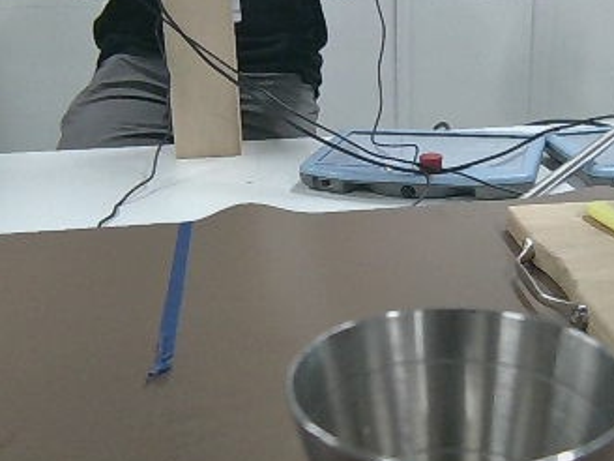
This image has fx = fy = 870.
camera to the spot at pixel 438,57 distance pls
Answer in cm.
258.4
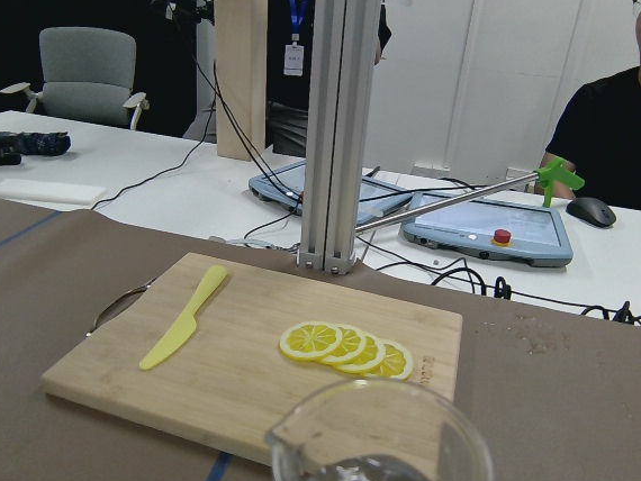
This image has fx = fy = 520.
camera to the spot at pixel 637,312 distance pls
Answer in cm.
80.3
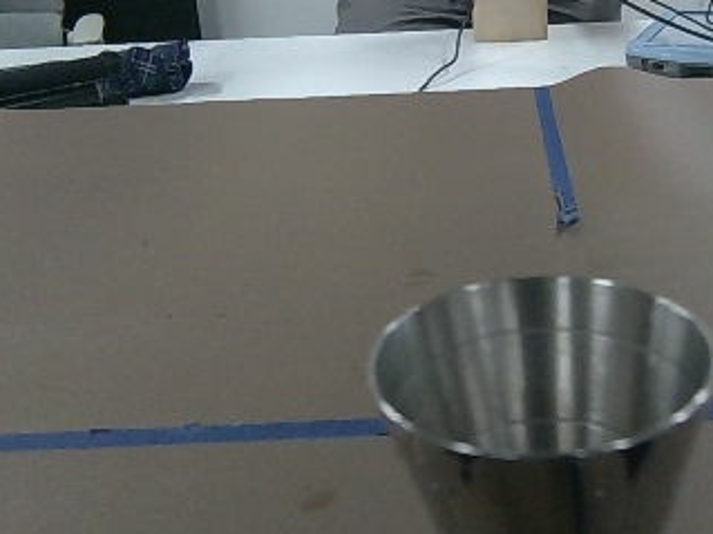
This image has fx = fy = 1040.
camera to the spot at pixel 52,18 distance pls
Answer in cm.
236.9
